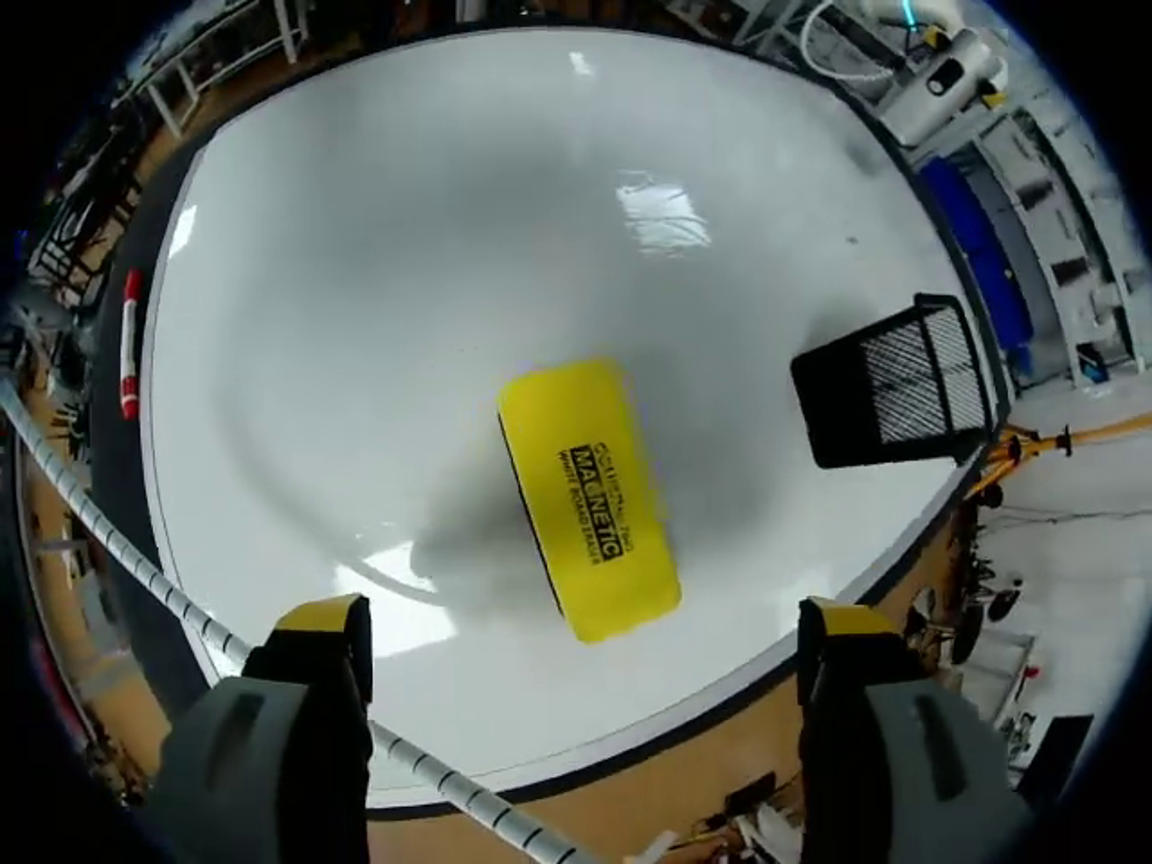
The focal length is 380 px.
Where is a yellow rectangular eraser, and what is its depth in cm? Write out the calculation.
Pixel: (569, 427)
Edges: (530, 517), (651, 481)
Apparent span = sqrt((651 - 530)**2 + (517 - 481)**2) = 126 px
Real span ~ 4.9 cm
Distance from the camera = focal length * real span / apparent span = 380 * 4.9 / 126 = 14.8 cm
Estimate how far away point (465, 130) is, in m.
0.178
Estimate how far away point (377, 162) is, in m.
0.165
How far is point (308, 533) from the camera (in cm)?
14.0
